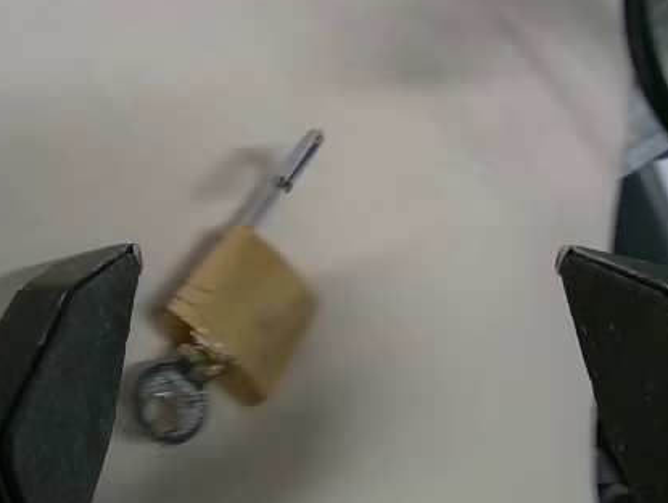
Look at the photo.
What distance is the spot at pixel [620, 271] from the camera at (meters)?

Close to 0.089 meters.

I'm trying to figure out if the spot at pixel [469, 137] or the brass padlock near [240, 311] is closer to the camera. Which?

The nearer one is the brass padlock near [240, 311].

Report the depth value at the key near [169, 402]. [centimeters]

9.9 centimeters or so.

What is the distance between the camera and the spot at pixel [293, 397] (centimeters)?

It's about 11.9 centimeters away.

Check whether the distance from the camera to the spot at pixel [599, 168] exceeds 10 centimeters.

Yes

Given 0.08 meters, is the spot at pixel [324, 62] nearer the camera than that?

No

